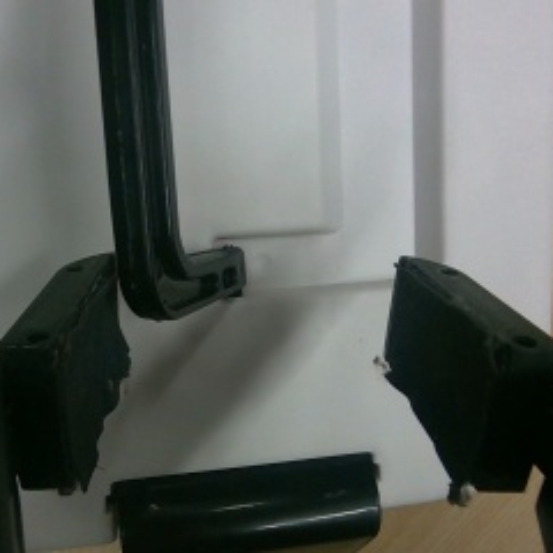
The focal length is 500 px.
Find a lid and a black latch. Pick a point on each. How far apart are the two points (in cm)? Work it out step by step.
Lid: at (263, 139), depth ≈ 12.3 cm
Black latch: at (245, 508), depth ≈ 12.6 cm
Difference in the image plane ≈ 9.3 cm
Depth difference = 12.6 - 12.3 = 0.3 cm
Distance = √(difference in the image plane² + depth difference²) = √(9.3² + 0.3²) = 9.3 cm
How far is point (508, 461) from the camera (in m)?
0.072
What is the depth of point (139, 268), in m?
0.073
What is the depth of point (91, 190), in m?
0.121
